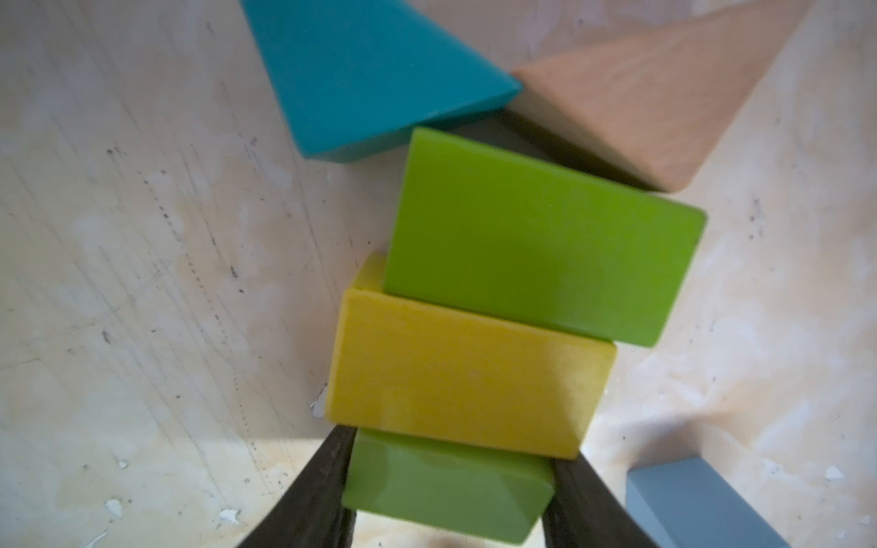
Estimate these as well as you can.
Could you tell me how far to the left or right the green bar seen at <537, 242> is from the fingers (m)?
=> 0.018 meters right
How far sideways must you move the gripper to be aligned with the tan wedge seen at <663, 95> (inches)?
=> 1.6 inches right
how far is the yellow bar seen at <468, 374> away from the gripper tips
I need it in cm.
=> 4.4 centimeters
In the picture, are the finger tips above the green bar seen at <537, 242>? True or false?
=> False
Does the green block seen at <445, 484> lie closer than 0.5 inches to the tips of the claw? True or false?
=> False
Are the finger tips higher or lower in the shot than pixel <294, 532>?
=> Higher
